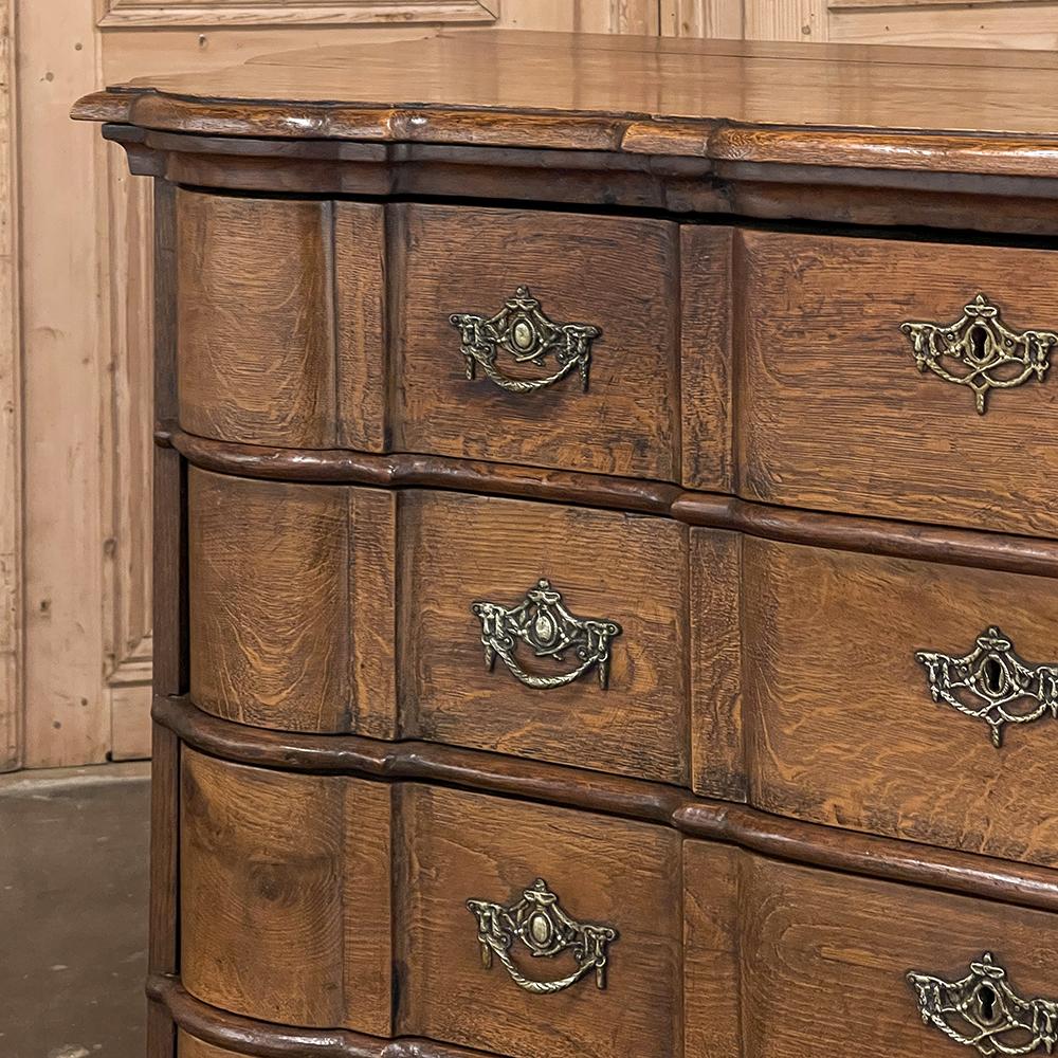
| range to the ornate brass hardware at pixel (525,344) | 210 cm |
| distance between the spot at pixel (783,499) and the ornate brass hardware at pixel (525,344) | 23 cm |
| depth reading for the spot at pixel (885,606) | 201 cm |
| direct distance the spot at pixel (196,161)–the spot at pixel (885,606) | 62 cm |
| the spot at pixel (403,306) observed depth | 213 cm |
